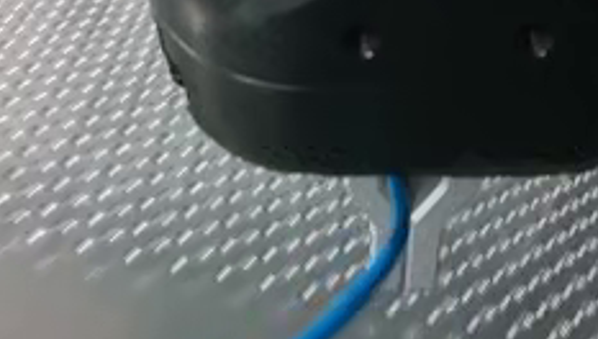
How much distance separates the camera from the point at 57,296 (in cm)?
31.1

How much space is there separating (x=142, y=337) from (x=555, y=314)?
0.669 ft

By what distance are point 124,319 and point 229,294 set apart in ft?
0.16

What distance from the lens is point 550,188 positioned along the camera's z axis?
1.600 ft

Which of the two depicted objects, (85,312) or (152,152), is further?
(152,152)

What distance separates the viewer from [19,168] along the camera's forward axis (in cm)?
37.2

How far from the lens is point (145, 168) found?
0.40 metres

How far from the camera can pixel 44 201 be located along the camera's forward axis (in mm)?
357

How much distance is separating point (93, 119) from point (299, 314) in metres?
0.17

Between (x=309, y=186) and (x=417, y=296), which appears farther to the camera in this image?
(x=309, y=186)

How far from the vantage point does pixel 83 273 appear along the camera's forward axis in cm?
32.5

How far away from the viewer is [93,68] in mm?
470

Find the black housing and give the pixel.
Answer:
(437, 16)

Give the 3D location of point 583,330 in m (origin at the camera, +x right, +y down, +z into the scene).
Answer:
(0.141, 0.079, 0.374)

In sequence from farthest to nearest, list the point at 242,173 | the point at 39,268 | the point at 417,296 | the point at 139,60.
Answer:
the point at 139,60 → the point at 242,173 → the point at 417,296 → the point at 39,268

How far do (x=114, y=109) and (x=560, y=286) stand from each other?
0.26 metres

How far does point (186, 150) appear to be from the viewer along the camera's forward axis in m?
0.42

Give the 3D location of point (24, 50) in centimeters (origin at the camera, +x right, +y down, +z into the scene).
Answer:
(-15.7, -6.8, 46.6)
